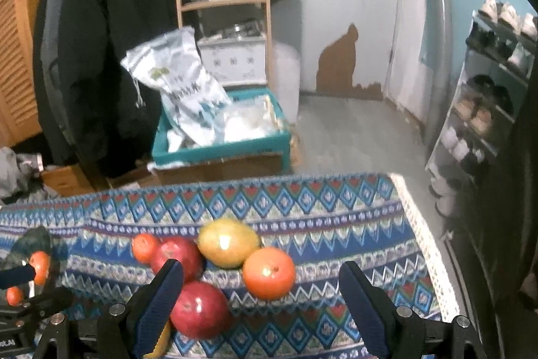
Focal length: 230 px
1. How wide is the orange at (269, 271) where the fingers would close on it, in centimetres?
Roughly 6.4 centimetres.
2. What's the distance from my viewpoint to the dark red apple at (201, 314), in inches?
Roughly 8.7 inches.
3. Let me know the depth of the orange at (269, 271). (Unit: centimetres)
Roughly 25.9 centimetres.
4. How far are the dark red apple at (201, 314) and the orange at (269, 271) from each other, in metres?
Roughly 0.093 metres.
